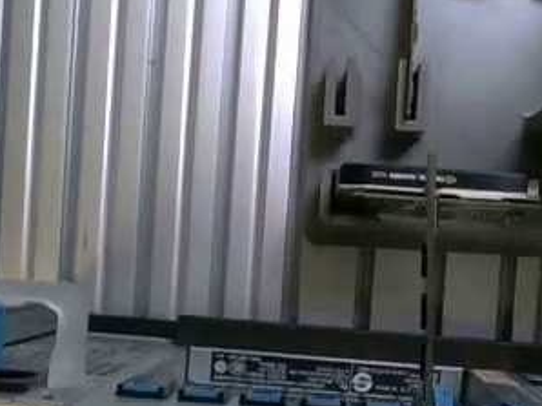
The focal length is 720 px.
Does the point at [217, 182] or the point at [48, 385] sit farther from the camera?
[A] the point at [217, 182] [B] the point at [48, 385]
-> A
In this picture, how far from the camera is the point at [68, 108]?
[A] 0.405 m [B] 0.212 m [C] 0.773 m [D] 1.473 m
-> A
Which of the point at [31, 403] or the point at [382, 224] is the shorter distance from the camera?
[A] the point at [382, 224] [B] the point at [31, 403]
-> B
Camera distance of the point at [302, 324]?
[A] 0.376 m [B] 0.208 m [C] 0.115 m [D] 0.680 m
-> A
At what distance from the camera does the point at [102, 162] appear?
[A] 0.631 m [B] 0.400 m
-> B
